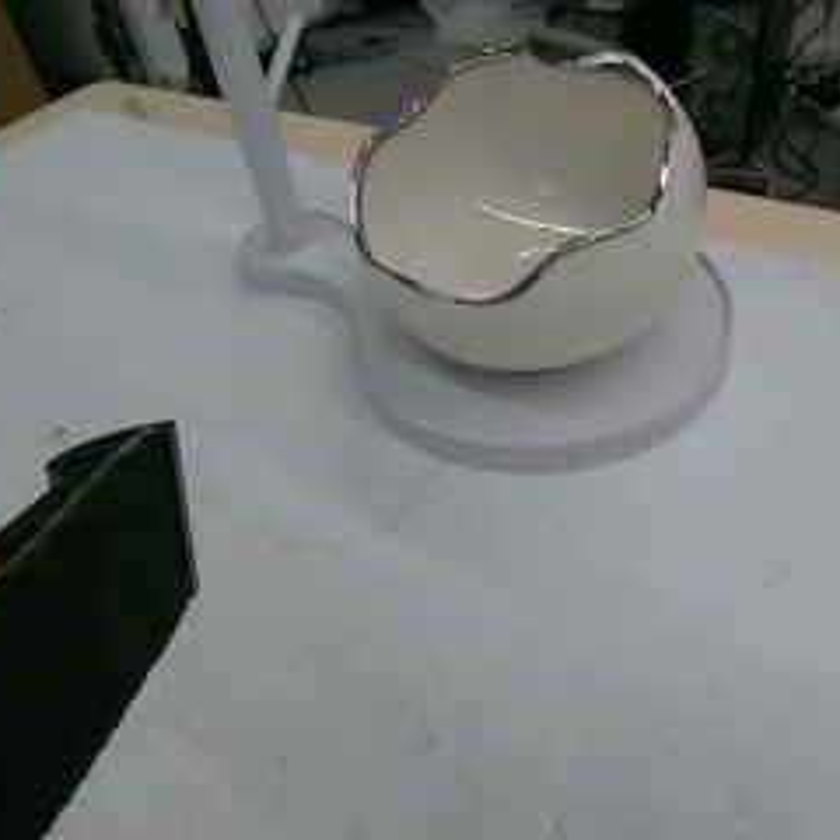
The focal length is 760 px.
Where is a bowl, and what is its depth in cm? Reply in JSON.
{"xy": [526, 183], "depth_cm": 33.4}
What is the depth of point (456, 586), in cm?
26.1
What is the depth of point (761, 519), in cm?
26.7
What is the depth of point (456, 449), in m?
0.295
